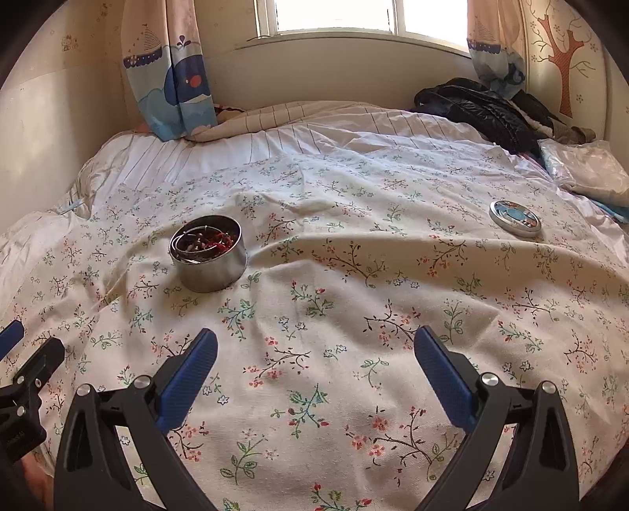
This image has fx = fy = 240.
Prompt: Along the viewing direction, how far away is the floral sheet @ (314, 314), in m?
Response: Estimated at 0.231 meters.

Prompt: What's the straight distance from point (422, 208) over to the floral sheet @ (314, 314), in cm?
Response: It's about 21.9 centimeters.

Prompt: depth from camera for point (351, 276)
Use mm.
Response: Close to 257 millimeters.

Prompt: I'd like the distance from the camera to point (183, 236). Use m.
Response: 0.295 meters or so.

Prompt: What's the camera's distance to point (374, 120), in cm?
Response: The camera is 68.8 centimeters from point (374, 120).

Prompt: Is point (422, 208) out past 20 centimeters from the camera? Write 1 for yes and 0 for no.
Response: 1

